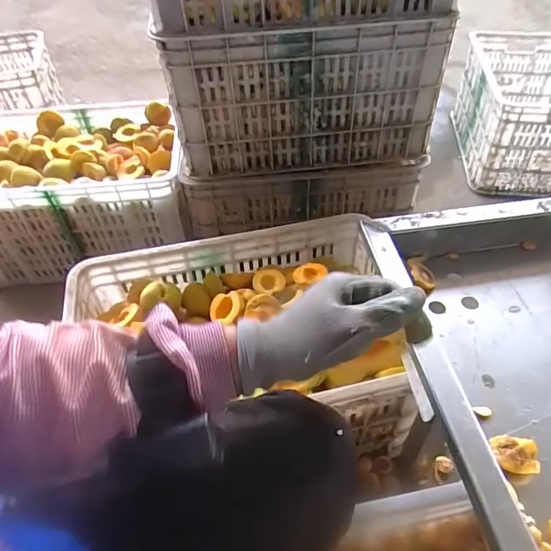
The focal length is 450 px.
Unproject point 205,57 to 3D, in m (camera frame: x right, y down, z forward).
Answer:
(-0.116, -0.361, 0.762)

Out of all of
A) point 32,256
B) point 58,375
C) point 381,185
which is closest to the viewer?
point 58,375

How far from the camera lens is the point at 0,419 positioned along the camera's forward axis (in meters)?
0.272

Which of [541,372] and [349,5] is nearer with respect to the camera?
[541,372]

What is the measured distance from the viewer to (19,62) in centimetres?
166.8

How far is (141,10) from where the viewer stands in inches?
92.07

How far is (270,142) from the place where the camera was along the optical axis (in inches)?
35.16

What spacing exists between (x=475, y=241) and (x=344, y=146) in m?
0.437

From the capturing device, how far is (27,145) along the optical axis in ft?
3.655

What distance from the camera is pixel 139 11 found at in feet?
7.668

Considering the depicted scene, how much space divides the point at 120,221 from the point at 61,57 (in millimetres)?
1686

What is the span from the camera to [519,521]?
11.88 inches

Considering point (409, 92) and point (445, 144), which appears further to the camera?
point (445, 144)

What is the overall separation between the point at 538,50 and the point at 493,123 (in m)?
0.544

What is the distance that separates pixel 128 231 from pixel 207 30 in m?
0.481

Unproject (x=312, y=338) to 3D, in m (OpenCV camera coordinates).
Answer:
(0.025, 0.042, 0.296)

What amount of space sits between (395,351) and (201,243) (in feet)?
1.240

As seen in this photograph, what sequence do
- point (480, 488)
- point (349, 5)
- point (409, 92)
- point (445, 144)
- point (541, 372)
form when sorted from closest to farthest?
point (480, 488) < point (541, 372) < point (349, 5) < point (409, 92) < point (445, 144)

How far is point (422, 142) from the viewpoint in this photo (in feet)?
3.026

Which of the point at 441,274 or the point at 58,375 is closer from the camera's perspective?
the point at 58,375

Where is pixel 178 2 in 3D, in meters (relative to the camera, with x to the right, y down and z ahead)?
(-0.148, -0.422, 0.713)

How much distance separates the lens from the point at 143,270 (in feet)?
2.611

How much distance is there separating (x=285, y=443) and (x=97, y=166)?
89.6 cm
